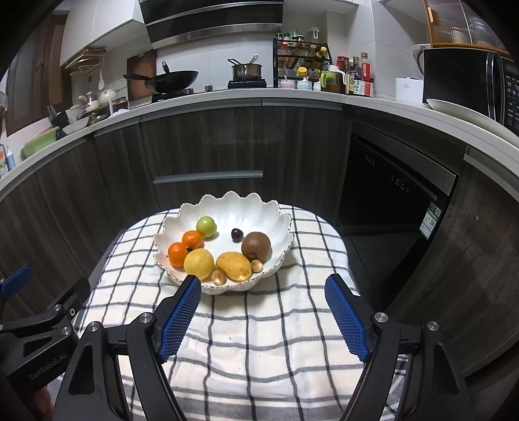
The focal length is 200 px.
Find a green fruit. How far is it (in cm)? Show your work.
Location: (206, 227)
Opposite edges: (199, 218), (214, 236)
Span in the image = √((214 − 199)² + (236 − 218)²) = 23 px
Actual span ≈ 5.2 cm
Distance from the camera = focal length × actual span / span in the image = 200 × 5.2 / 23 = 45.2 cm
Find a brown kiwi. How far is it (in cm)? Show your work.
Location: (255, 247)
Opposite edges: (241, 244), (272, 250)
Span in the image = √((272 − 241)² + (250 − 244)²) = 32 px
Actual span ≈ 6.0 cm
Distance from the camera = focal length × actual span / span in the image = 200 × 6.0 / 32 = 37.5 cm
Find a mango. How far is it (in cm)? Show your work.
Location: (234, 266)
Opposite edges: (226, 275), (244, 256)
Span in the image = √((244 − 226)² + (275 − 256)²) = 26 px
Actual span ≈ 4.9 cm
Distance from the camera = focal length × actual span / span in the image = 200 × 4.9 / 26 = 37.7 cm
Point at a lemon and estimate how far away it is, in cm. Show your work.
Location: (199, 263)
Opposite edges: (187, 254), (211, 273)
Span in the image = √((211 − 187)² + (273 − 254)²) = 31 px
Actual span ≈ 5.6 cm
Distance from the camera = focal length × actual span / span in the image = 200 × 5.6 / 31 = 36.1 cm
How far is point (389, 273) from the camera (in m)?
0.55
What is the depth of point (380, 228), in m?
0.62
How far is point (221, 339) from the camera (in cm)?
27.3
